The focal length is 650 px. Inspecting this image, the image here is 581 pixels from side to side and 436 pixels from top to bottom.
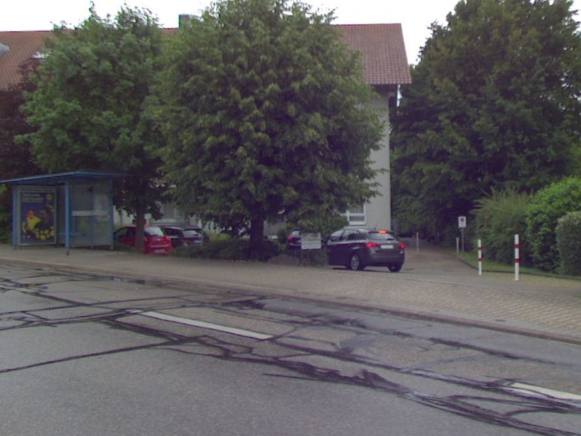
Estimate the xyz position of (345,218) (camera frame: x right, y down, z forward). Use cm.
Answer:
(166, 2, 1938)

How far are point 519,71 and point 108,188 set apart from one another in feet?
63.6

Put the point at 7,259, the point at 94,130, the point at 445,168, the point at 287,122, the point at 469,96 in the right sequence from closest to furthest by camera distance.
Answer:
the point at 287,122 < the point at 94,130 < the point at 7,259 < the point at 445,168 < the point at 469,96

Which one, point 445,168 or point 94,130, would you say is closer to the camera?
point 94,130

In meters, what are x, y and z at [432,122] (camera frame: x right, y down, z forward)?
(7.85, -5.12, 35.25)

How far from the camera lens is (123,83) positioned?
66.9ft

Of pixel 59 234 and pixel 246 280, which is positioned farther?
pixel 59 234

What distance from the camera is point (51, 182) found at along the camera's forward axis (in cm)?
2234

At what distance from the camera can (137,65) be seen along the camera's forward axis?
69.4 feet

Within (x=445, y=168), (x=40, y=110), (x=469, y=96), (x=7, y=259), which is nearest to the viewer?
(x=40, y=110)

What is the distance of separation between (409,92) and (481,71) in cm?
423

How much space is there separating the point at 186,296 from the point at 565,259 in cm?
1109

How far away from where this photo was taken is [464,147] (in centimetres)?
3014

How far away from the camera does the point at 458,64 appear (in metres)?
33.5

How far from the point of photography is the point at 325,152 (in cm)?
1605

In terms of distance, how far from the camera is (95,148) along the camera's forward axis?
67.0 feet

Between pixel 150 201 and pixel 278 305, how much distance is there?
37.0 feet

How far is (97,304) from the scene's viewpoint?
1170 cm

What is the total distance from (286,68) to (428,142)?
46.9ft

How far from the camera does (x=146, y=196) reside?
924 inches

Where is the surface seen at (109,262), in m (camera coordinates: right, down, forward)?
(-5.59, 1.32, 20.93)

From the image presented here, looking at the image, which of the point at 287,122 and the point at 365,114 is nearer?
the point at 287,122

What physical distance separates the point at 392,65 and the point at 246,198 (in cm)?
2274
